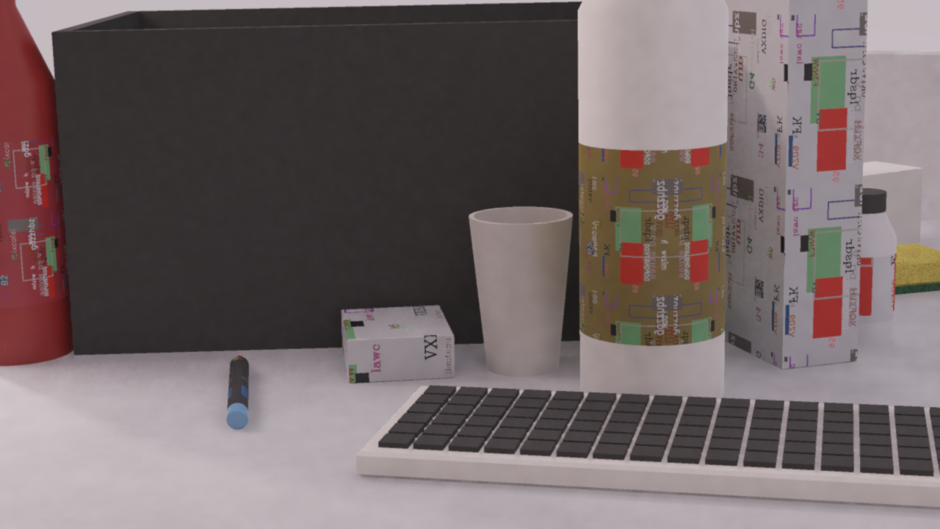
Query: Is the cup at (521, 286) located more distant from the camera compared to point (865, 183)? True or false?
Result: false
Query: For this photo, is point (846, 524) or the marker at (238, 393) closer to the camera? Tell me briefly.
Result: Between point (846, 524) and the marker at (238, 393), the one closer to the camera is point (846, 524).
Query: What distance is there between the cup at (521, 286) and the marker at (238, 393), in centimetres? Tell me briefly.
Result: Straight-line distance, the cup at (521, 286) to the marker at (238, 393): 18.9 cm.
Query: Find out if the box at (397, 344) is farther than 52 cm from the camera
True or false?
Result: true
Query: what is distance of point (798, 267) to the camera
Answer in centimetres. Tell me briefly.
Result: Point (798, 267) has a depth from the camera of 103.2 cm.
Query: Check: point (546, 520) nearer than 200 cm to camera? True or false?
Result: true
Query: Tell me if point (39, 344) is beyond 300 cm from the camera. True or false?
Result: false
Query: What's the 3D distance the box at (397, 344) to point (546, 520), in centimetres? Tell me briefly.
Result: The distance separating the box at (397, 344) and point (546, 520) is roughly 26.8 cm.
